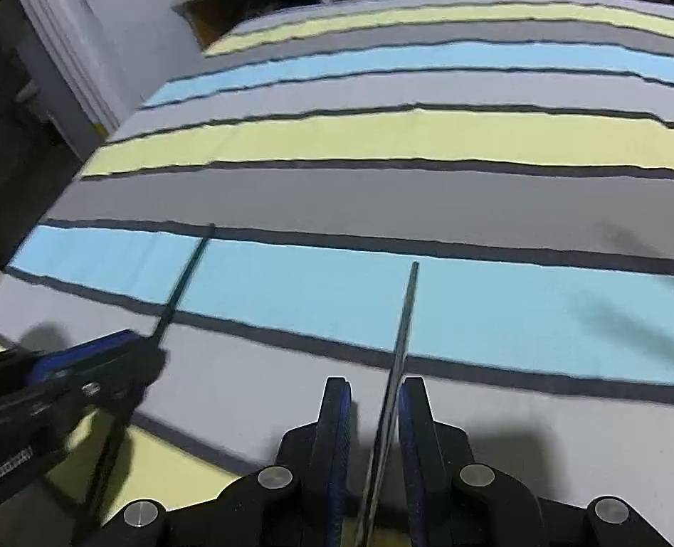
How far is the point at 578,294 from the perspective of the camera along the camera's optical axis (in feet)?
0.45

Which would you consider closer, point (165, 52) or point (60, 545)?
point (60, 545)

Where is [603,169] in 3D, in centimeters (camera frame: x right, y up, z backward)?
(11.9, 4.8, -16.8)

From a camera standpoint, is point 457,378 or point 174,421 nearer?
point 457,378

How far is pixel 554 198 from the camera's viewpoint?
167 mm

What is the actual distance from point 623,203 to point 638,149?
0.04 metres

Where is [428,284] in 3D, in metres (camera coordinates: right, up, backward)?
(0.034, -0.004, -0.161)

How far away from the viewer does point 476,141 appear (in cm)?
20.4

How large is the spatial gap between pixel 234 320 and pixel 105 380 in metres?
0.06

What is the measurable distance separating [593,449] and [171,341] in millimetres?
170

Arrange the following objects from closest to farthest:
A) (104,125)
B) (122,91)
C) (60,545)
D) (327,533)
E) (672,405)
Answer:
(327,533) → (672,405) → (60,545) → (122,91) → (104,125)

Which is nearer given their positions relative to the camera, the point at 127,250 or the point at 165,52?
the point at 127,250

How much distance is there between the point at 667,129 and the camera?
17.2 centimetres

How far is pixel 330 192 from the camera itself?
0.21 m

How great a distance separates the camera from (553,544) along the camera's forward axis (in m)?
0.06

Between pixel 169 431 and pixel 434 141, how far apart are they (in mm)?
183

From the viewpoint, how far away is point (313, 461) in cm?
8.6

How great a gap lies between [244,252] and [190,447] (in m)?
0.09

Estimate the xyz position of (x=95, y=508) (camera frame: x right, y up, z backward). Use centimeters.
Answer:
(-10.2, -9.5, -14.1)

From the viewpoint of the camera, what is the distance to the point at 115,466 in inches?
5.96

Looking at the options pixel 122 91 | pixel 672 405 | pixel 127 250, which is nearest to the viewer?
pixel 672 405

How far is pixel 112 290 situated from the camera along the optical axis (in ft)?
0.72

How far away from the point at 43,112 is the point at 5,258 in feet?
2.87
